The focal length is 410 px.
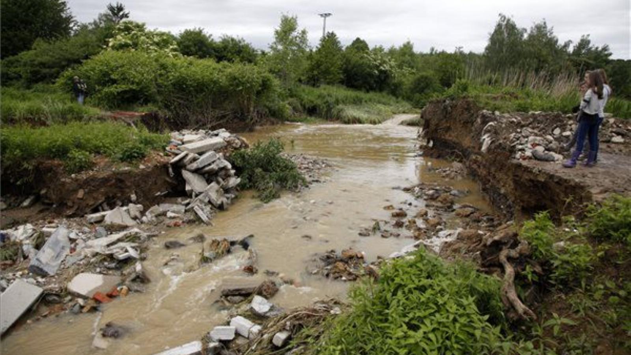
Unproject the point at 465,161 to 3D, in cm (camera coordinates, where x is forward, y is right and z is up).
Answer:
(1261, 464, 50)

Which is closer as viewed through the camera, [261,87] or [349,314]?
[349,314]

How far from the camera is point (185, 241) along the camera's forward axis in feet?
22.9

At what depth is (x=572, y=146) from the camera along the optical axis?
783 centimetres

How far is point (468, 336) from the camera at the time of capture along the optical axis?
9.34 ft

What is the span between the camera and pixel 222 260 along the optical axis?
6316mm

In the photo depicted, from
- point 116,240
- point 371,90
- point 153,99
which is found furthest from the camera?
point 371,90

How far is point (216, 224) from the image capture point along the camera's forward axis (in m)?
7.90

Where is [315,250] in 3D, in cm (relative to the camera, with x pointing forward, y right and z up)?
(670, 0, -119)

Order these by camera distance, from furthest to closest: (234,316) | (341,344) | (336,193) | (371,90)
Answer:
(371,90), (336,193), (234,316), (341,344)

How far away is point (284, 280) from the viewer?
5.71 m

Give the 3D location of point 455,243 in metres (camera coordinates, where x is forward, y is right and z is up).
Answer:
(5.19, 1.77, -0.84)

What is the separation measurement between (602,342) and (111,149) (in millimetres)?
8520

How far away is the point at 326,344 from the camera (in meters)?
3.30

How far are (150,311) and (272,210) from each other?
3948 mm

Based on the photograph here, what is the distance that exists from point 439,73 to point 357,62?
22.9 feet

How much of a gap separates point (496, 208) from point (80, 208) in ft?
27.2

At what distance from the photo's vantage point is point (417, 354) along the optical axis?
2742mm

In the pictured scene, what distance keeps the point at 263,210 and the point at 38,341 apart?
475 centimetres

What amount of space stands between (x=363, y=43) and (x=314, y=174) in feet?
115

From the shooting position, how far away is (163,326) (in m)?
4.65

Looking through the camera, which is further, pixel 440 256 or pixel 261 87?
pixel 261 87
